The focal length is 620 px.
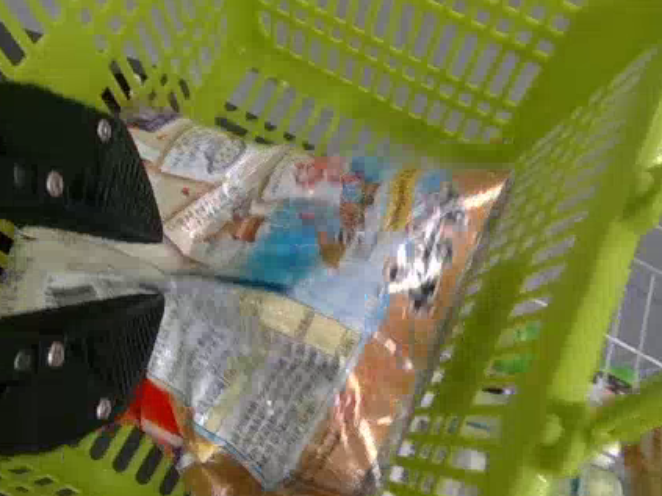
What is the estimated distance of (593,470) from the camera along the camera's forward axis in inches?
25.83

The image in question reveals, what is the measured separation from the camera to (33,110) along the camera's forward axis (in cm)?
12.7

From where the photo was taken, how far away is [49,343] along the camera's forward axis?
12.7 centimetres

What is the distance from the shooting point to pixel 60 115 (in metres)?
0.133
